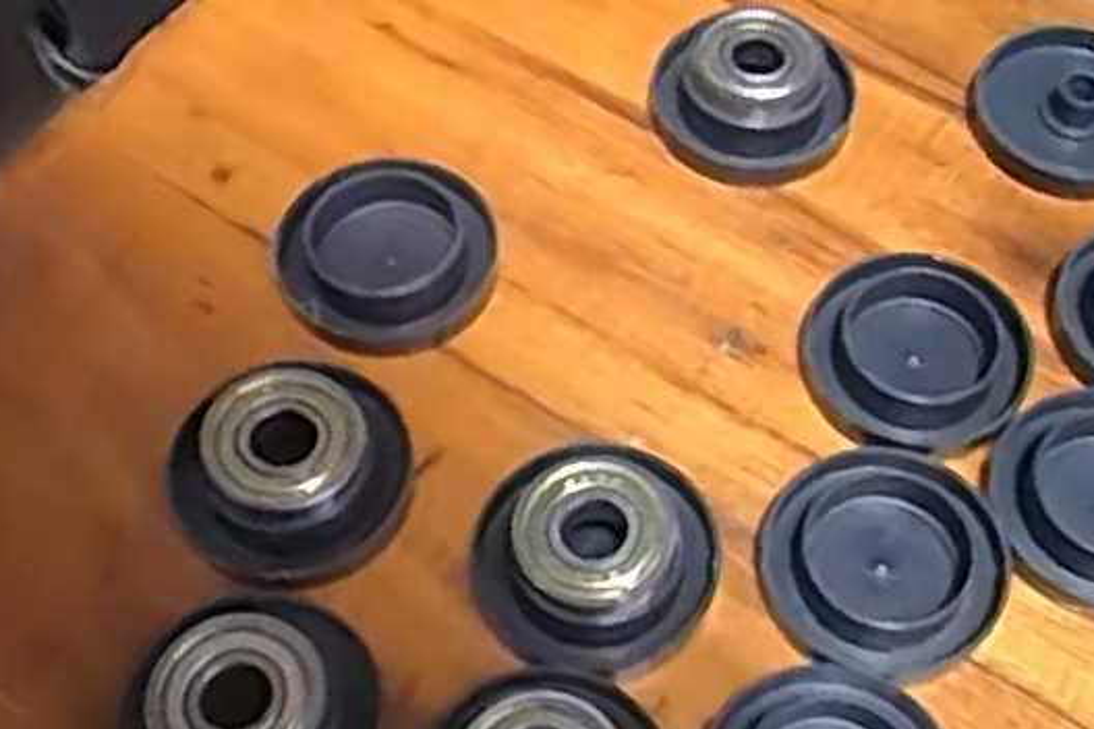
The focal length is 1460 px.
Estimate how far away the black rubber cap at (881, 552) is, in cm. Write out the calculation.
Opposite edges: (754, 565), (1009, 565)
True span ≈ 3.5 cm
Span in pixels = 1009 − 754 = 255 px
Distance = focal length × true span ÷ span in pixels = 1460 × 3.5 ÷ 255 = 20.0 cm
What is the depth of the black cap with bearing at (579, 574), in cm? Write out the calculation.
Opposite edges: (470, 560), (718, 560)
True span ≈ 3.3 cm
Span in pixels = 718 − 470 = 248 px
Distance = focal length × true span ÷ span in pixels = 1460 × 3.3 ÷ 248 = 19.4 cm
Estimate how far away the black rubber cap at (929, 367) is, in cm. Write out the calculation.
Opposite edges: (797, 354), (1033, 354)
True span ≈ 3.5 cm
Span in pixels = 1033 − 797 = 236 px
Distance = focal length × true span ÷ span in pixels = 1460 × 3.5 ÷ 236 = 21.7 cm
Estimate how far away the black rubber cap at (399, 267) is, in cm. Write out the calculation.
Opposite edges: (273, 255), (498, 255)
True span ≈ 3.4 cm
Span in pixels = 498 − 273 = 225 px
Distance = focal length × true span ÷ span in pixels = 1460 × 3.4 ÷ 225 = 22.1 cm
